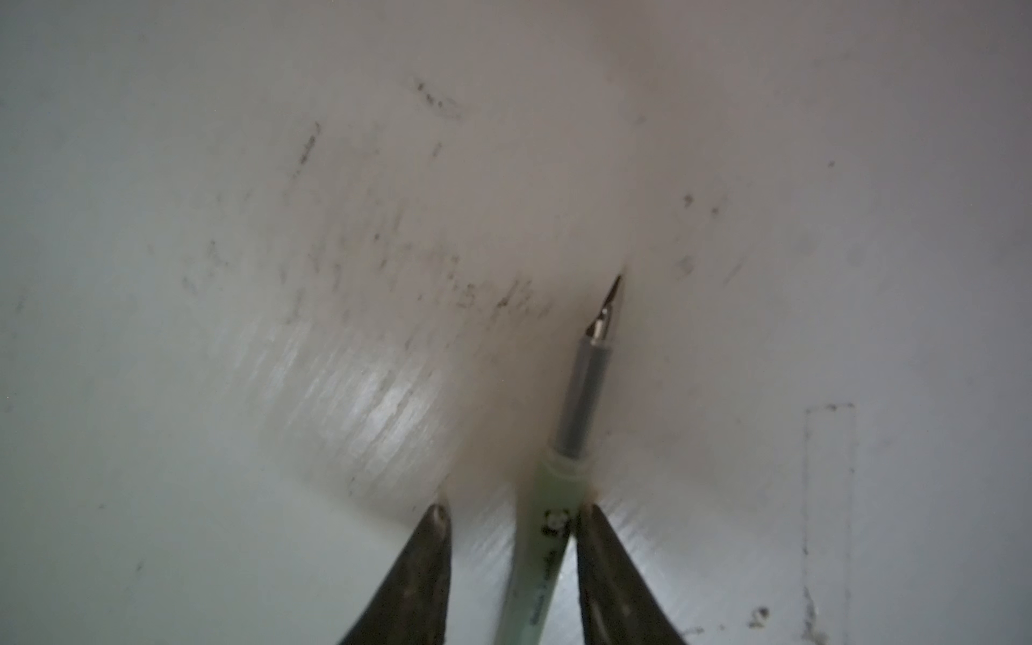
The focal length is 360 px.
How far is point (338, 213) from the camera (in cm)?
8.2
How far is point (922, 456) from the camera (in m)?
0.09
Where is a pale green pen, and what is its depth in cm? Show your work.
Pixel: (560, 480)
Endpoints: (543, 455), (587, 469)
Size in pixels = √((587 - 543)² + (469 - 455)²) = 46 px
Physical size ≈ 1.2 cm
Distance = focal length · physical size / size in pixels = 360 · 1.2 / 46 = 9.4 cm
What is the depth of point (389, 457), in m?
0.09
